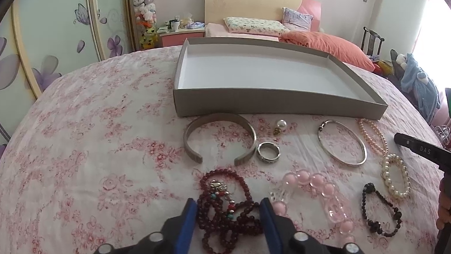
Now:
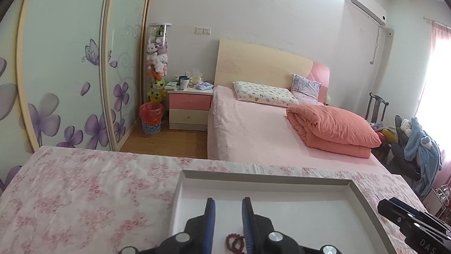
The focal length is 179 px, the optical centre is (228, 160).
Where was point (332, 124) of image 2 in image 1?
[323, 45]
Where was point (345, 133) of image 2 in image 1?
[337, 54]
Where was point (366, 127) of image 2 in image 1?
[359, 52]
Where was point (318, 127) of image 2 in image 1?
[309, 46]
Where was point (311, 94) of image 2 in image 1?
[304, 25]
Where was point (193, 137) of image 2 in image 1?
hidden
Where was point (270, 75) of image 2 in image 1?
[260, 10]
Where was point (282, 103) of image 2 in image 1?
[274, 32]
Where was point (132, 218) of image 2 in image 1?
[147, 72]
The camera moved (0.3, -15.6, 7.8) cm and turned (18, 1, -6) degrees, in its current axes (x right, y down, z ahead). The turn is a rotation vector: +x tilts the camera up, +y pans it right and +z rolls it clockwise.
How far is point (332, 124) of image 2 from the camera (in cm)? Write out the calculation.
Match in image 1: (323, 45)
Lens distortion: too large to triangulate
Depth ≈ 104.5 cm
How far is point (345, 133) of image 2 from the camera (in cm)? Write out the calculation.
Match in image 1: (337, 54)
Lens distortion: too large to triangulate
Depth ≈ 104.1 cm
